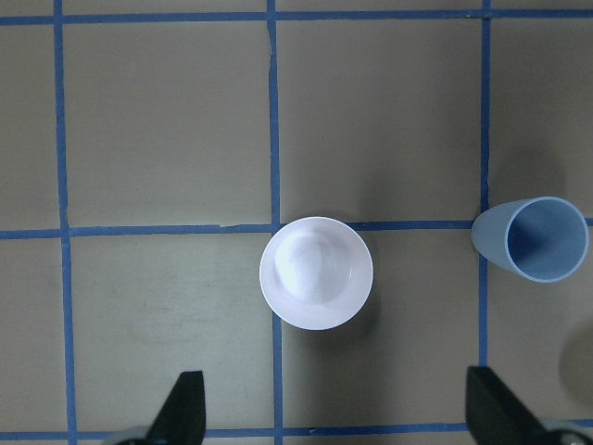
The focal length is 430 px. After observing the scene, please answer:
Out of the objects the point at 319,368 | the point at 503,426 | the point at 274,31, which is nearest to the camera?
the point at 503,426

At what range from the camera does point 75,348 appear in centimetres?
50.0

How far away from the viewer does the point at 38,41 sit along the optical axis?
18.41 inches

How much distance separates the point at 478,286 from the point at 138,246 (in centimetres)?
39.0

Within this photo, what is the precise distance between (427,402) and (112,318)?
378 mm

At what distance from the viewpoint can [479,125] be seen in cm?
48.2

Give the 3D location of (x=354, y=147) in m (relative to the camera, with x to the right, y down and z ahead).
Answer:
(0.056, -0.082, 0.483)

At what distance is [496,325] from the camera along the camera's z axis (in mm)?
502

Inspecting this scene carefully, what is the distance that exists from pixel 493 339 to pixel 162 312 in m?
0.384

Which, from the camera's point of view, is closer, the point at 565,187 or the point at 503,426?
the point at 503,426

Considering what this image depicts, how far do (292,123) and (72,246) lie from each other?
0.283 meters

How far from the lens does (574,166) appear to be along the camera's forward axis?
1.602ft

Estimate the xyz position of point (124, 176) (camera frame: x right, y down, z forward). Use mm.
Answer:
(-200, -50, 483)

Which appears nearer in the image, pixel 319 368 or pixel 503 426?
pixel 503 426

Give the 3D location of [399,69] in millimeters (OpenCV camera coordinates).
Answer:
(105, -166, 475)

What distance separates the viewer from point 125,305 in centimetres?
49.6

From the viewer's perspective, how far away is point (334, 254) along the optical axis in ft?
1.599

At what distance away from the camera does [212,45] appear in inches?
18.55

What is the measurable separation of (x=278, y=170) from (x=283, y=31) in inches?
5.91

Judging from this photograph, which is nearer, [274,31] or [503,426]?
[503,426]

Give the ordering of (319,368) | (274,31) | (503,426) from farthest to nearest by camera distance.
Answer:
(319,368), (274,31), (503,426)

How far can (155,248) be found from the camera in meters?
0.491

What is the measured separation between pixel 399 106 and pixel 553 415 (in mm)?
406
